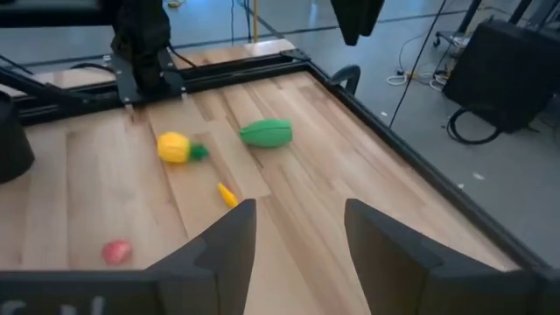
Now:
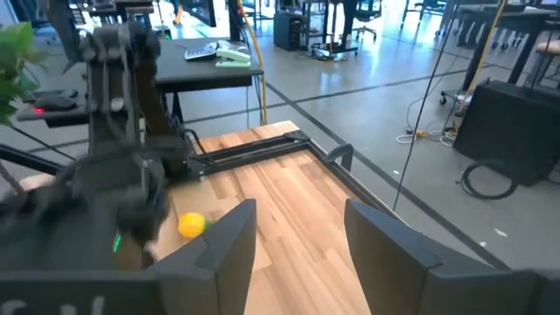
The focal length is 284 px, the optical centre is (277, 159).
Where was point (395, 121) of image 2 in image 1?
[387, 60]
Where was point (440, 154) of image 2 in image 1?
[429, 98]
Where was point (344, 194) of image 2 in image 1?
[350, 122]
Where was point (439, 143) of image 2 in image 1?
[429, 86]
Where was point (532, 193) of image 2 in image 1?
[512, 140]
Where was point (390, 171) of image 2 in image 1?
[378, 113]
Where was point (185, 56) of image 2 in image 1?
out of view
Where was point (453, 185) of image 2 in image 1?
[439, 130]
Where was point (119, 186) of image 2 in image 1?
moved
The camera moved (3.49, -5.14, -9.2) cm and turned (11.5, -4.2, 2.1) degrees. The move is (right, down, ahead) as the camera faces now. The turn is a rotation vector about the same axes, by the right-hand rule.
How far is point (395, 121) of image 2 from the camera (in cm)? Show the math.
Same point in image 1: (387, 60)
Lens distortion: small
Without the rotation = (387, 60) rotated by (-11.5, 4.2, -2.1) degrees = (403, 114)
Disparity in x = 403 - 395 = 8 px, too small to triangulate
Depth: about 283.8 cm
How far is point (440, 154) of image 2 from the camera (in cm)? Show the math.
Same point in image 1: (429, 98)
Lens distortion: small
Without the rotation = (429, 98) rotated by (-11.5, 4.2, -2.1) degrees = (451, 149)
Disparity in x = 451 - 440 = 11 px
Pixels from centre = 451 - 277 = 174 px
Depth = (focal length * move right - pixels from centre * move ahead) / disparity = (284 * 3.49 - 174 * (-9.2)) / 11 = (991.16 - (-1600.8)) / 11 = 2591.96 / 11 = 235.6 cm
